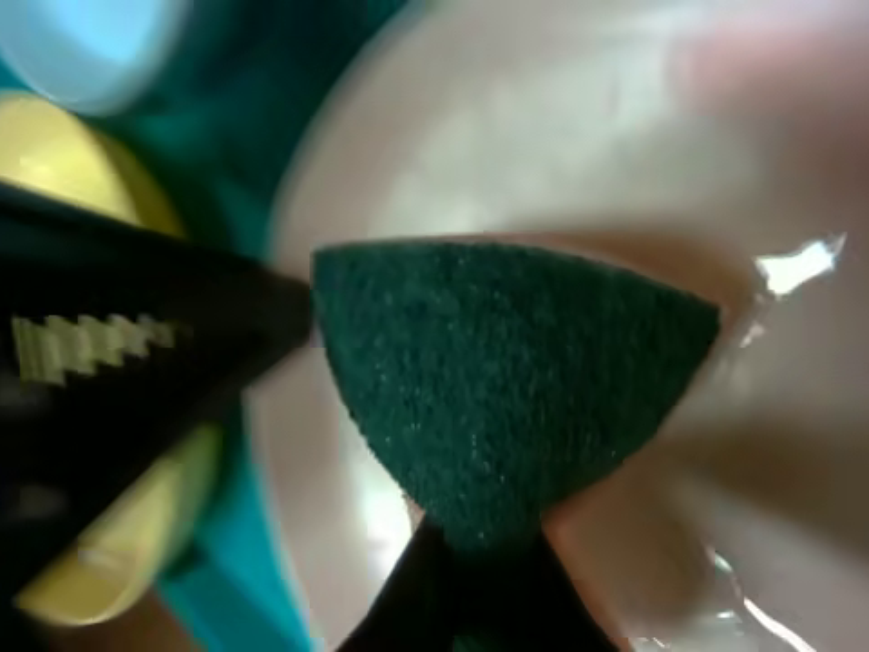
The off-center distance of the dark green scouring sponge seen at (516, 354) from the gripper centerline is 5 mm to the right.
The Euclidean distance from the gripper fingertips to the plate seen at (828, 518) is 58 mm.
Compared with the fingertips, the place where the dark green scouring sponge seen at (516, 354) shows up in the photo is higher.
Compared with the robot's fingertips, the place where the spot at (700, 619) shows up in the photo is lower.
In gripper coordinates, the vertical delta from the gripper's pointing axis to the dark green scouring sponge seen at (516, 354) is 37 mm up.
